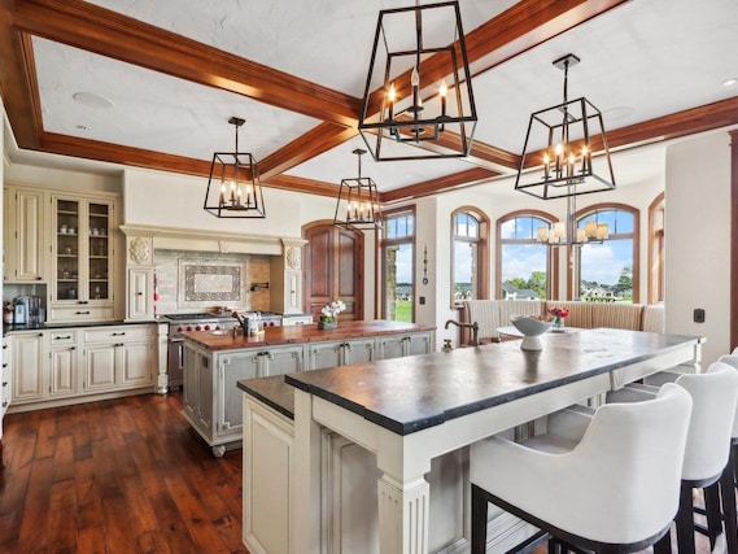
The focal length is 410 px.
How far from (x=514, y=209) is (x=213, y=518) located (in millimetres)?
6803

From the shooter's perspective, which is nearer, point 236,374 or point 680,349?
point 680,349

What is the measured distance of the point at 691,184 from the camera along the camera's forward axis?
12.8 ft

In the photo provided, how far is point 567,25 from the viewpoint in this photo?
2214mm

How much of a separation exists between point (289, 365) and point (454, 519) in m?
2.08

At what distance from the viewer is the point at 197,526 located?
2356 mm

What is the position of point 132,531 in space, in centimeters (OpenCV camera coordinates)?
(-134, 144, 230)

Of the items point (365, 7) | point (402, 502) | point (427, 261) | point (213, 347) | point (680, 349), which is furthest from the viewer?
point (427, 261)

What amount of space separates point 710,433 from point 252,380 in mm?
2086

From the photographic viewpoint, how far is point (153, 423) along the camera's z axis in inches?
156

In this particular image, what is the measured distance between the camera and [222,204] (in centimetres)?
369

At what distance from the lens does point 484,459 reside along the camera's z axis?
1573 millimetres

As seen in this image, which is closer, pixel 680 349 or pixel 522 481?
pixel 522 481

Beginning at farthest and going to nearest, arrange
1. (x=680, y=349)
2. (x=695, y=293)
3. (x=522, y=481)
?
(x=695, y=293), (x=680, y=349), (x=522, y=481)

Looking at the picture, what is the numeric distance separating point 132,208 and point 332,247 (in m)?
3.25

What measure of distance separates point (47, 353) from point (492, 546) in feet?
15.4

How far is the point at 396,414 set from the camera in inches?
48.5

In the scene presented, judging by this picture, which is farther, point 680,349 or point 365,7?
point 680,349

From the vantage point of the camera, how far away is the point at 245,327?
3.74 metres

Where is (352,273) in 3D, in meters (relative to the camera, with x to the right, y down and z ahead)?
(-0.32, -0.07, 7.63)

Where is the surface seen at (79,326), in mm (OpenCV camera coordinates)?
(-3228, 549, 4499)

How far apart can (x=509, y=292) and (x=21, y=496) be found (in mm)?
7130

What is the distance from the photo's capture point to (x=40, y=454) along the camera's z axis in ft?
10.7
